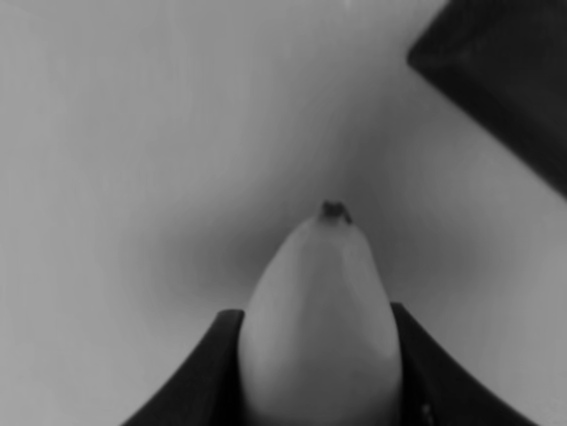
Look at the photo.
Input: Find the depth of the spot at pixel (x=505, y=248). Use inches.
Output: 11.8 in.
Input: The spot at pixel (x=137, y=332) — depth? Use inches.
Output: 10.1 in.
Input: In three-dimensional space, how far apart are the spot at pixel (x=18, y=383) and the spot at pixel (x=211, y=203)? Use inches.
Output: 4.7 in.
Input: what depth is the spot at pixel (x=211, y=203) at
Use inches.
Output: 9.8 in.
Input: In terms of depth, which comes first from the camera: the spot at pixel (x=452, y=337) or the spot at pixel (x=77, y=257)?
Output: The spot at pixel (x=77, y=257).
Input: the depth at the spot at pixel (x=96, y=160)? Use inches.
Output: 9.1 in.
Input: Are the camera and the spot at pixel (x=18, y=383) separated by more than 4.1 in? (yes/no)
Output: Yes.
